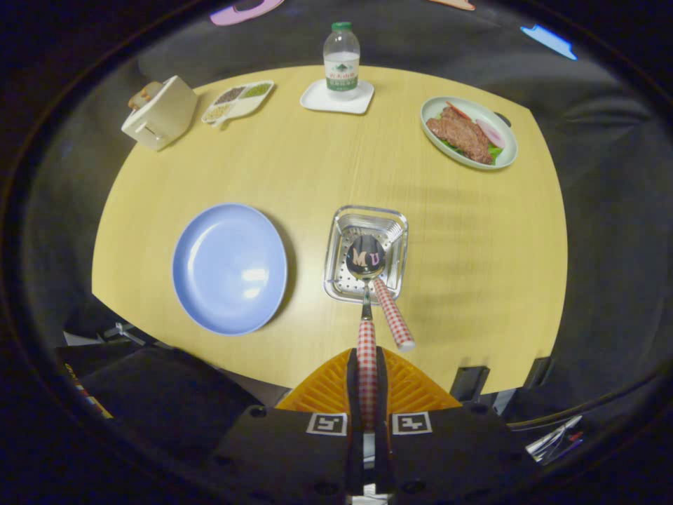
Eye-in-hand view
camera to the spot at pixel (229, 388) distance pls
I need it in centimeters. 31.8 cm
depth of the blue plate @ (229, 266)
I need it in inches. 13.2 in
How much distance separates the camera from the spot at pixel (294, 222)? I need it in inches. 13.4 in
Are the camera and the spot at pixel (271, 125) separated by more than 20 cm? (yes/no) yes
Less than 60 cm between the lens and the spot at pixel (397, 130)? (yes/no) yes
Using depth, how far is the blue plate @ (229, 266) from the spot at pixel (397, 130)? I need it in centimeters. 39.1 cm
